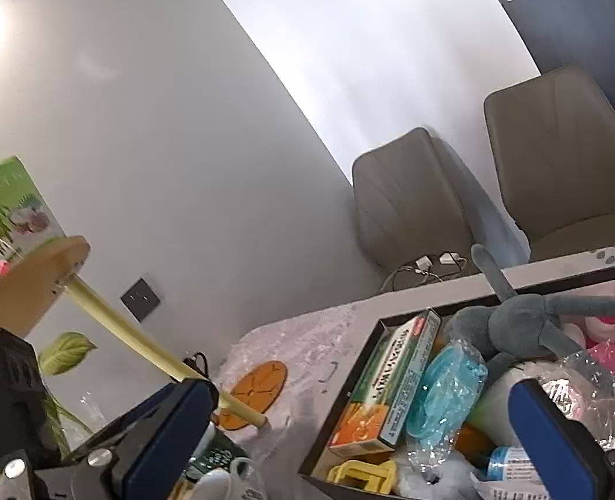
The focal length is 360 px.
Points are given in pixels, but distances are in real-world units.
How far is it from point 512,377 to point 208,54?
53.37 inches

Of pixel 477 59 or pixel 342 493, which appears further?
pixel 477 59

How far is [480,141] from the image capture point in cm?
107.7

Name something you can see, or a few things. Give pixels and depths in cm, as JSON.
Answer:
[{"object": "orange coaster", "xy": [259, 386], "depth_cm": 68.5}, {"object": "white mug", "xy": [232, 499], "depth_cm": 32.1}]

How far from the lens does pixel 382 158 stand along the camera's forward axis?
1.286m

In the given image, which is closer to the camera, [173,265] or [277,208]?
[173,265]

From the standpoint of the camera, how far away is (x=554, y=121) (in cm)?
81.5

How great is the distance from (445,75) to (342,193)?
2.084 ft

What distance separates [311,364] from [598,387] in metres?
0.531

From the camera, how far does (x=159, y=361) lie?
1.572ft

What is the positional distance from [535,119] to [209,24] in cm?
123.6

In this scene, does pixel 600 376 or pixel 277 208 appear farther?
pixel 277 208

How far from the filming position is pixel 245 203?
3.727 ft

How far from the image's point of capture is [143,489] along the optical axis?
0.065m

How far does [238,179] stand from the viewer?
1.137 metres

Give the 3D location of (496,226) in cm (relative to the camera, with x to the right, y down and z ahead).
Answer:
(70.9, -10.1, 121.0)

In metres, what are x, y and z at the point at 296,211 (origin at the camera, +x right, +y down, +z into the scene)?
(-0.040, -0.139, 1.271)

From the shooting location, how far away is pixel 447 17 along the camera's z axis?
895 millimetres
